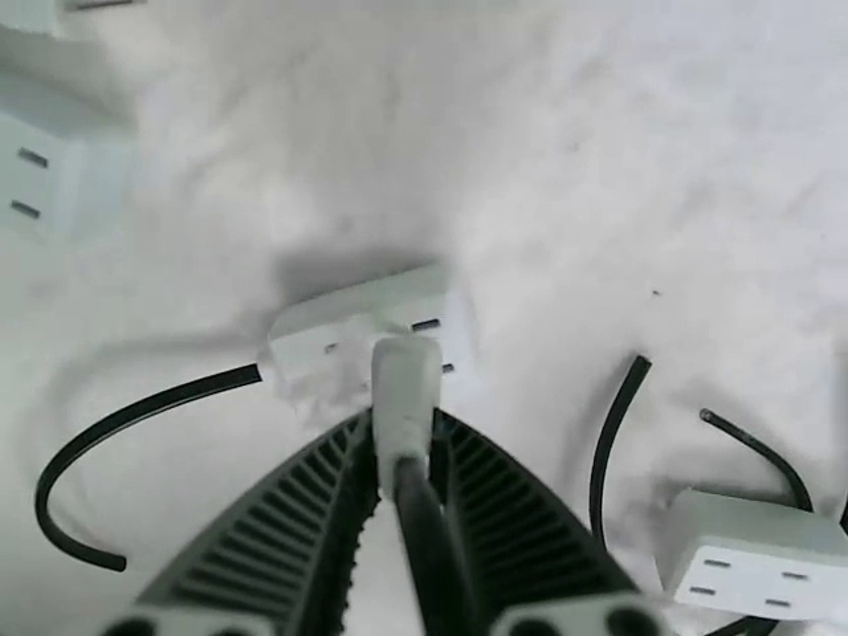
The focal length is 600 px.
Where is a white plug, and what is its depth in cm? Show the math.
Pixel: (66, 159)
Edge pixels: (66, 94), (66, 239)
Size in pixels = 239 − 94 = 145 px
Physical size ≈ 3.4 cm
Distance from the camera = focal length × physical size ÷ size in pixels = 600 × 3.4 ÷ 145 = 14.1 cm
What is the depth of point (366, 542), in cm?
19.6
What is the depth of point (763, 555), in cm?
16.6
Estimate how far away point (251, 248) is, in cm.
15.6
